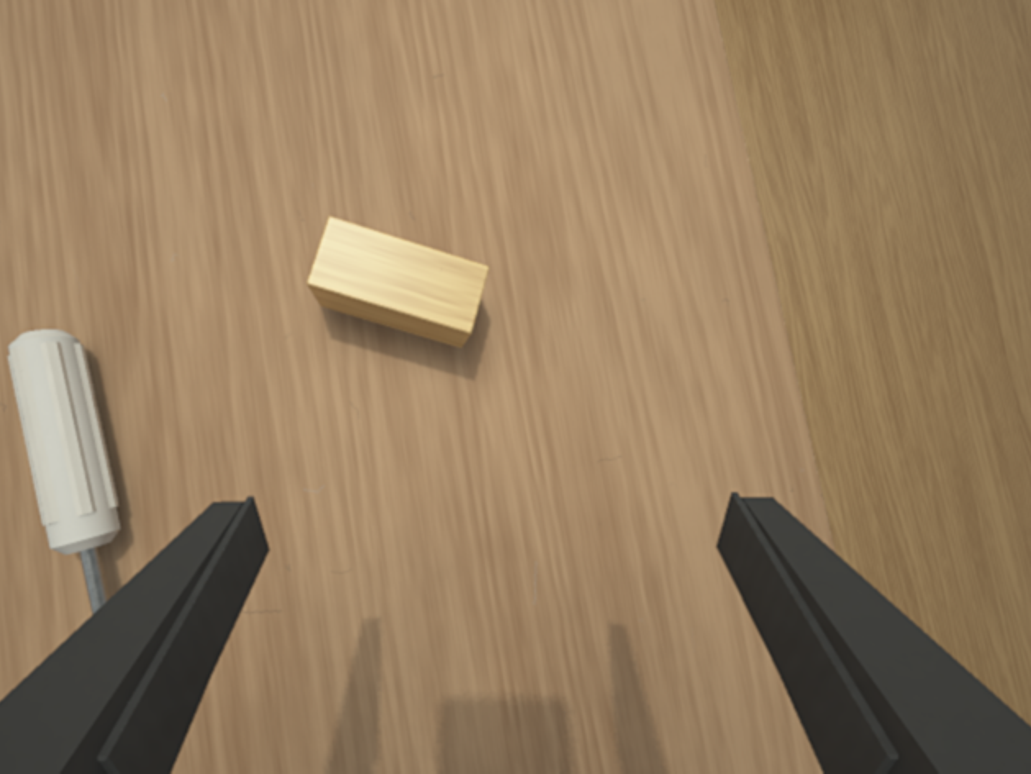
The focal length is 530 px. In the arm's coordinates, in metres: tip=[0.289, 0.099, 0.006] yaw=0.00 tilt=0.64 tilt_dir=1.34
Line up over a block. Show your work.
Block: pixel (397, 282)
Where the gripper would land if it went straight down: (441, 473)
Offset right in the picture ≈ -0.016 m
Offset up in the picture ≈ 0.060 m
Picture right, in the arm's axes = (cos(yaw), sin(yaw)) = (cos(0.00), sin(0.00)) = (1.000, 0.000)
Picture up, in the arm's axes = (-sin(yaw), cos(yaw)) = (0.000, 1.000)
Move = offset right × picture right + offset up × picture up = -0.016 × (1.000, 0.000) + 0.060 × (0.000, 1.000) = (-0.016, 0.060) m
New position = tip + move = (0.289, 0.099) + (-0.016, 0.060) = (0.273, 0.159) m
Length of the move = √((-0.016)² + 0.060²) = 0.062 m
Already lined up (within 0.02 m)? 0.062 ≥ 0.02, so no
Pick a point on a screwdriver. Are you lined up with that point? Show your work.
Screwdriver: pixel (66, 450)
Where the gripper would land if it went straight down: (441, 473)
Offset right in the picture ≈ -0.110 m
Offset up in the picture ≈ 0.010 m
Picture right, in the arm's axes = (cos(yaw), sin(yaw)) = (cos(0.00), sin(0.00)) = (1.000, 0.000)
Picture up, in the arm's axes = (-sin(yaw), cos(yaw)) = (0.000, 1.000)
Move = offset right × picture right + offset up × picture up = -0.110 × (1.000, 0.000) + 0.010 × (0.000, 1.000) = (-0.110, 0.010) m
New position = tip + move = (0.289, 0.099) + (-0.110, 0.010) = (0.179, 0.109) m
Length of the move = √((-0.110)² + 0.010²) = 0.110 m
Lined up (within 0.02 m)? 0.110 ≥ 0.02, so no
